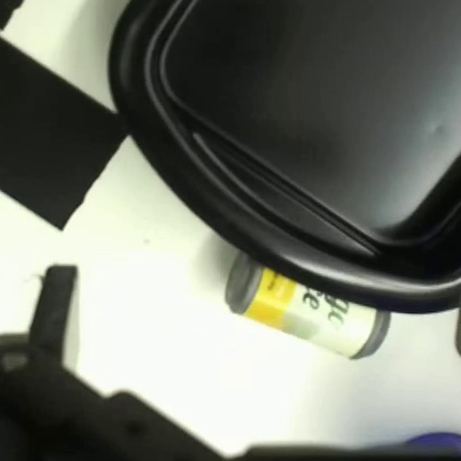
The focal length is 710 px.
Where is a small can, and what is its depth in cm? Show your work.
Position in the image: (287, 306)
Edge pixels: (229, 279), (382, 341)
Size in the image = √((382 - 229)² + (341 - 279)²) = 165 px
Actual size ≈ 5.6 cm
Depth = focal length · actual size / size in the image = 710 · 5.6 / 165 = 24.1 cm
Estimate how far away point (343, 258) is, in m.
0.239
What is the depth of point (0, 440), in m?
0.114
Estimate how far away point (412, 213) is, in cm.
26.0
